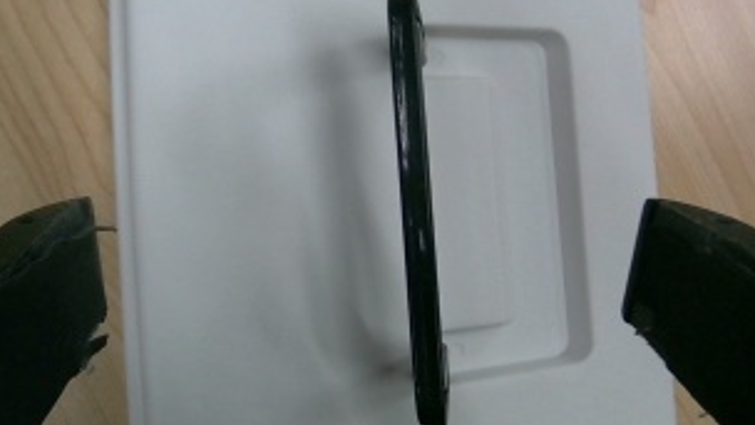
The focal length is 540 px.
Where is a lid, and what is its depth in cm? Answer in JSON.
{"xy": [254, 137], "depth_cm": 15.4}
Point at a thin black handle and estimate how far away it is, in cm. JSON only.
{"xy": [420, 197], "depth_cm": 12.1}
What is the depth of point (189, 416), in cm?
14.5
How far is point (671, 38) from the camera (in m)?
0.226
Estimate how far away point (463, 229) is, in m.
0.170
